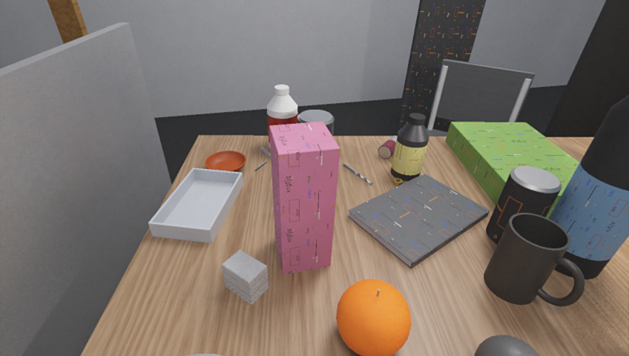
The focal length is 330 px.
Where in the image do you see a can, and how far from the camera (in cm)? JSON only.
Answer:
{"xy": [523, 197], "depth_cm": 46.8}

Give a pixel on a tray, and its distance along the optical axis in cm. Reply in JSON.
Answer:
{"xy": [197, 206], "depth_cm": 58.3}

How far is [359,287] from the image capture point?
0.368 m

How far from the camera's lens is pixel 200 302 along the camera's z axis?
0.428 meters

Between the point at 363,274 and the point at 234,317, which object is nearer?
the point at 234,317

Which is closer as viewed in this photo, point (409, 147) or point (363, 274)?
point (363, 274)

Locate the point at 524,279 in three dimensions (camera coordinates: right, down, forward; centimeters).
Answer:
(26.3, 12.8, 41.4)

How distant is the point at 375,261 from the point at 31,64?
1.766ft

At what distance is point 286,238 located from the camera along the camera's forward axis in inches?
16.93

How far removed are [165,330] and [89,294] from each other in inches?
9.70

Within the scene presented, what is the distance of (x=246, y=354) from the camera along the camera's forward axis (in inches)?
14.73

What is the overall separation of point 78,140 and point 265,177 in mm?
316

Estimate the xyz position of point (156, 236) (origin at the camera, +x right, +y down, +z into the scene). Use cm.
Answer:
(-25.0, 9.2, 52.3)

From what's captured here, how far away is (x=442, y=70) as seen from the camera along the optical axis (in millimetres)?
1708

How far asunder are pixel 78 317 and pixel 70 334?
1.03 inches

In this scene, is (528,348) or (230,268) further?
(230,268)

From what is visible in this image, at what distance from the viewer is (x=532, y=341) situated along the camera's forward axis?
0.397 metres

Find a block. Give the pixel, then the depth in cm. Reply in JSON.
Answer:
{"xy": [245, 276], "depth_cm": 40.8}

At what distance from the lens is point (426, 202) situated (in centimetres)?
59.5

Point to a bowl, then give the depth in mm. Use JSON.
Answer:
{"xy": [226, 161], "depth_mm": 709}

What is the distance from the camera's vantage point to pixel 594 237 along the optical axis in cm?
43.8
